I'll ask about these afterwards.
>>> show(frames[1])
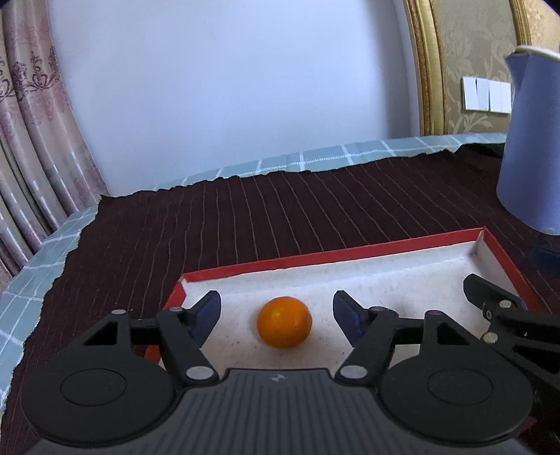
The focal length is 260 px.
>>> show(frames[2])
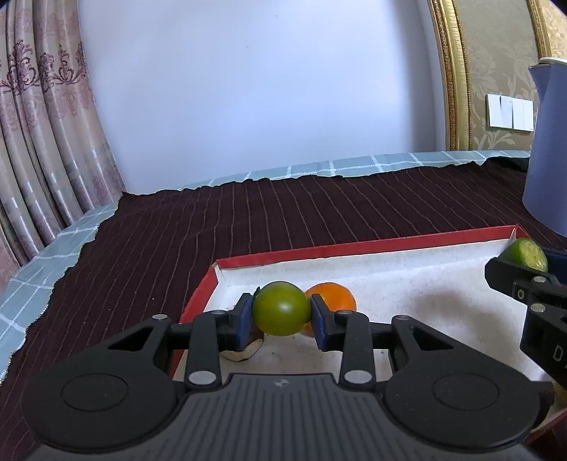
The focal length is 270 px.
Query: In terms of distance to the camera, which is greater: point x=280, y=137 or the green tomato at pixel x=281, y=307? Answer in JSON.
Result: {"answer": "point x=280, y=137"}
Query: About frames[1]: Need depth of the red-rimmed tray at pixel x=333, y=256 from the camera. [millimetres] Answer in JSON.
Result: {"answer_mm": 232}
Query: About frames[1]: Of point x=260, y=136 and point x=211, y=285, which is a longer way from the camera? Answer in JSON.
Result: {"answer": "point x=260, y=136"}
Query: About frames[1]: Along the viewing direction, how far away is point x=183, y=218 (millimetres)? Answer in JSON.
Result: {"answer_mm": 415}
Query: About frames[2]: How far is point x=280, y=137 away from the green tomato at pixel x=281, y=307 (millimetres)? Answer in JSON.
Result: {"answer_mm": 734}
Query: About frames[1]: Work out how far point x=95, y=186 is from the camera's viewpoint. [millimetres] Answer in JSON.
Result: {"answer_mm": 949}
